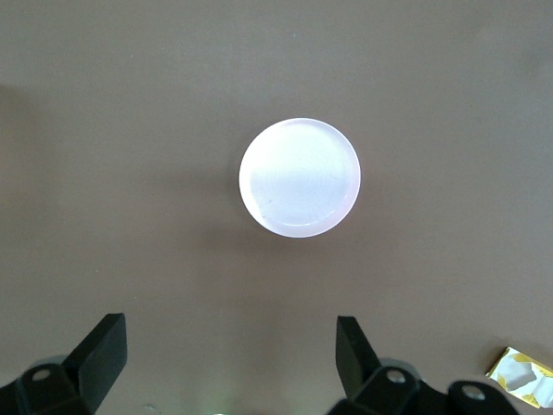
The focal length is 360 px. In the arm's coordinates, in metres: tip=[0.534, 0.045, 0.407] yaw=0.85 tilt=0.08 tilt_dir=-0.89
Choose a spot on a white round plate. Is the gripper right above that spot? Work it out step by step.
White round plate: pixel (299, 177)
Spot straight below the gripper: (252, 183)
Offset right in the picture ≈ 0.073 m
Offset up in the picture ≈ 0.007 m
Picture right, in the arm's axes = (cos(yaw), sin(yaw)) = (cos(0.85), sin(0.85)) = (0.660, 0.751)
Picture up, in the arm's axes = (-sin(yaw), cos(yaw)) = (-0.751, 0.660)
Move = offset right × picture right + offset up × picture up = 0.073 × (0.660, 0.751) + 0.007 × (-0.751, 0.660) = (0.043, 0.059) m
Goal = tip + move = (0.534, 0.045) + (0.043, 0.059) = (0.577, 0.104) m
Distance to move = √(0.043² + 0.059²) = 0.073 m
Lined up (within 0.02 m)? 0.073 ≥ 0.02, so no
